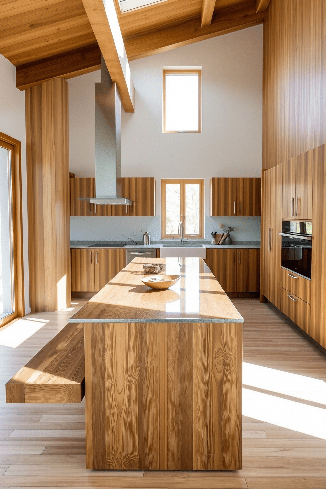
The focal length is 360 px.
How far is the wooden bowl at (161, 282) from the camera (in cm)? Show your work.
Endpoints: (141, 279), (180, 278)
Physical span ≈ 26.5 cm
Span in the image = √((180 − 141)² + (279 − 278)²) = 39 px
Depth = focal length × physical span ÷ span in the image = 360 × 26.5 ÷ 39 = 244.6 cm
